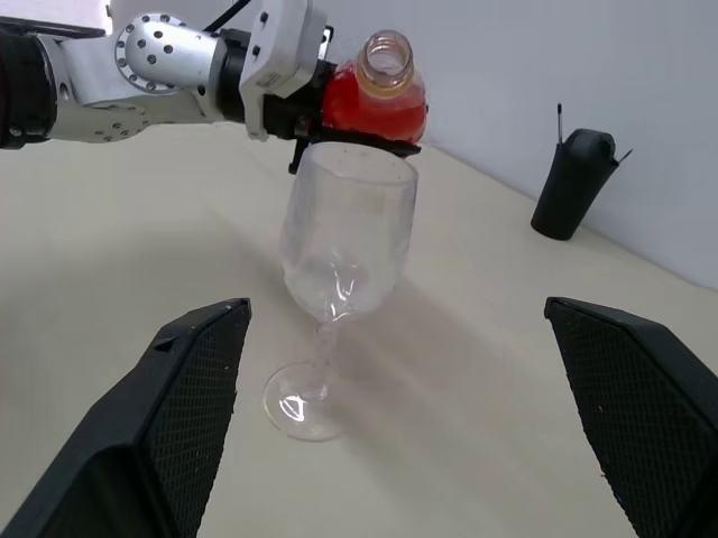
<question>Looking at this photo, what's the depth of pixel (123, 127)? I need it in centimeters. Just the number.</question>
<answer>31.1</answer>
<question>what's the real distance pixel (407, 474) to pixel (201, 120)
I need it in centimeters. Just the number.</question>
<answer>28.2</answer>
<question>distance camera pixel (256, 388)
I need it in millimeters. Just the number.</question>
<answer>313</answer>
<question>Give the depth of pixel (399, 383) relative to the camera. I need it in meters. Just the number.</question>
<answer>0.344</answer>
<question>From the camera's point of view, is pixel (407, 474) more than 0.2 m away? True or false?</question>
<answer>True</answer>
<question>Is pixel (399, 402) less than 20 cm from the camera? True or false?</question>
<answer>False</answer>
